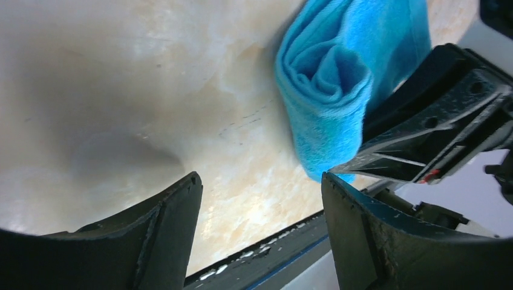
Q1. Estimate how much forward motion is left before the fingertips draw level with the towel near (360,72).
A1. ~1.8 in.

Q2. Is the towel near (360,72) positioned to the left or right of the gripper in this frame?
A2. Right.

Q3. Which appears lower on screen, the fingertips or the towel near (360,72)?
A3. The fingertips.

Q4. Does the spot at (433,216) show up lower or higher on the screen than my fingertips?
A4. Lower.

